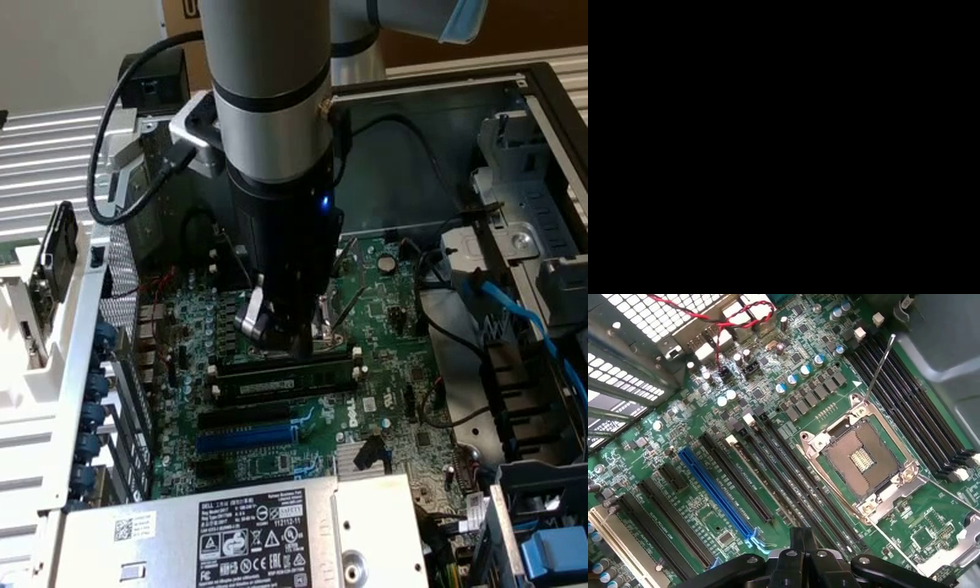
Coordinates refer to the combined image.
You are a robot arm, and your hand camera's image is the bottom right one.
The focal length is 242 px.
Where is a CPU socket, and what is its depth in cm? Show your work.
Location: (865, 459)
Edge pixels: (833, 422), (894, 502)
Size in the image = sqrt((894 - 833)^2 + (502 - 422)^2) = 101 px
Physical size: about 8.6 cm
Distance = focal length * physical size / size in the image = 242 * 8.6 / 101 = 20.6 cm
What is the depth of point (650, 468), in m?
0.20
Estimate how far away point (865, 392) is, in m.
0.22
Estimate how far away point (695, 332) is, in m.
0.18
